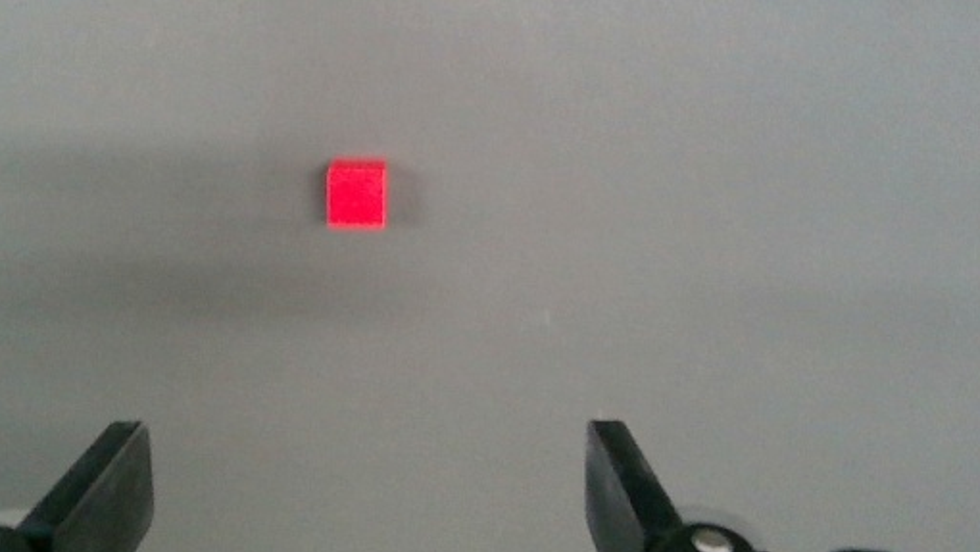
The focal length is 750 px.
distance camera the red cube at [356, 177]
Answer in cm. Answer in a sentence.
Seen from the camera, the red cube at [356, 177] lies at a depth of 47.1 centimeters.
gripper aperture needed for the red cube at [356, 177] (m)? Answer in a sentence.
The estimated width of the red cube at [356, 177] is 0.036 meters.
